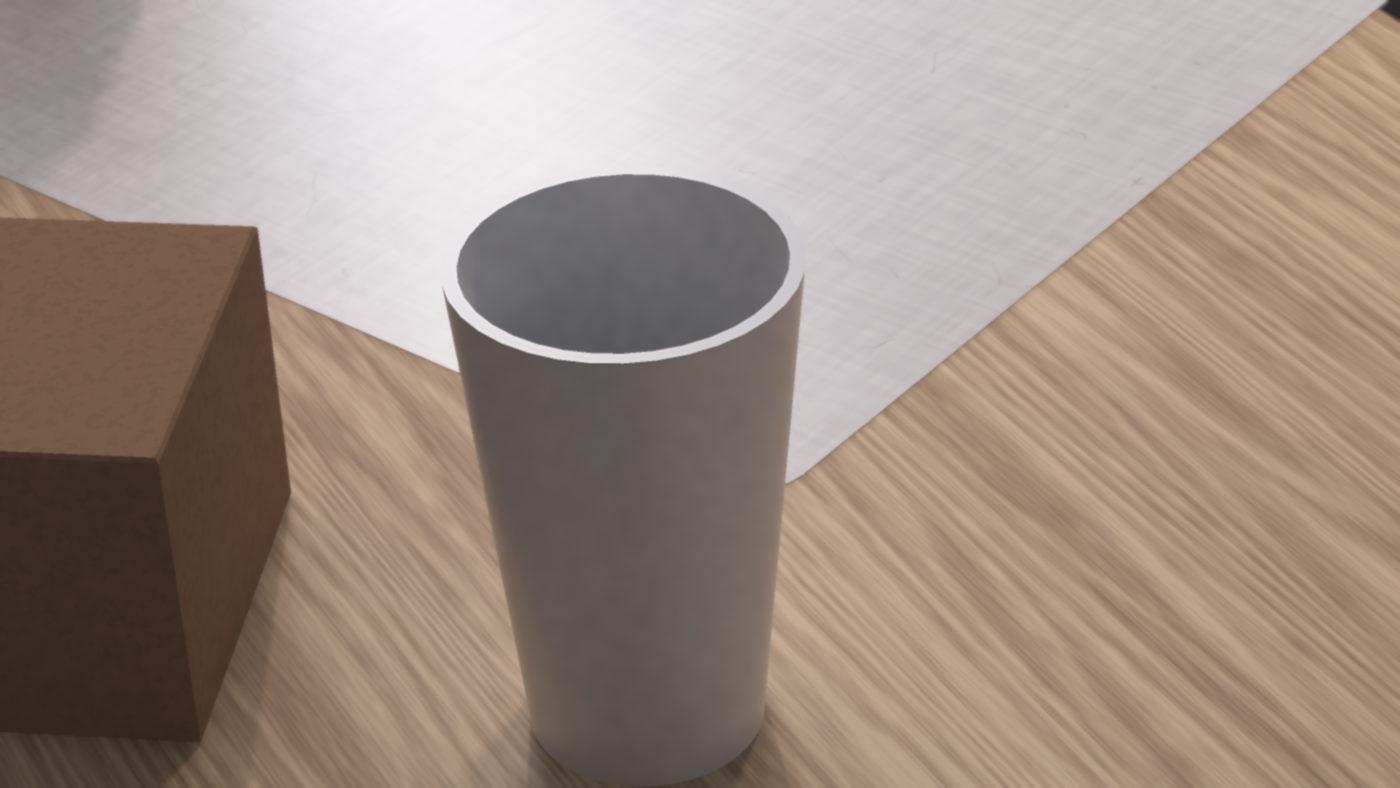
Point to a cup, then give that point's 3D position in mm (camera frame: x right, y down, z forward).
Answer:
(633, 453), at (-12, 11, 624)

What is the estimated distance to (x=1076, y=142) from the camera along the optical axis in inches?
34.63

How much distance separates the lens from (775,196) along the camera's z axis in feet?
2.83

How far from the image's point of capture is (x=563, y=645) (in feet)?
2.17

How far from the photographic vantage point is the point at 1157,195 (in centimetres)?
85.8

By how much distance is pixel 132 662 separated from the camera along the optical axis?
0.69 meters

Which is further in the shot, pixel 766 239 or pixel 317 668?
pixel 317 668

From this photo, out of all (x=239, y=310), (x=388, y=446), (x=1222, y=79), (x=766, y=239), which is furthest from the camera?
(x=1222, y=79)

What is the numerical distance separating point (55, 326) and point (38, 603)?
5.7 centimetres

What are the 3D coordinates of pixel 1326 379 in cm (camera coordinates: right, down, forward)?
(14.4, -0.3, 78.9)

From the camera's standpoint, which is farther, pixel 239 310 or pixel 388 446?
pixel 388 446

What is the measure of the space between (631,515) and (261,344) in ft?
0.43

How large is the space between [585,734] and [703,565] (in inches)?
1.99

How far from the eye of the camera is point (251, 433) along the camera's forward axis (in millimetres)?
726

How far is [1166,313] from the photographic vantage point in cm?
81.4

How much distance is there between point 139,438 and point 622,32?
1.009ft

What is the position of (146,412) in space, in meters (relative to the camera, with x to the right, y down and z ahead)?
(-0.108, 0.004, 0.668)

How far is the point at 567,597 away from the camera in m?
0.65
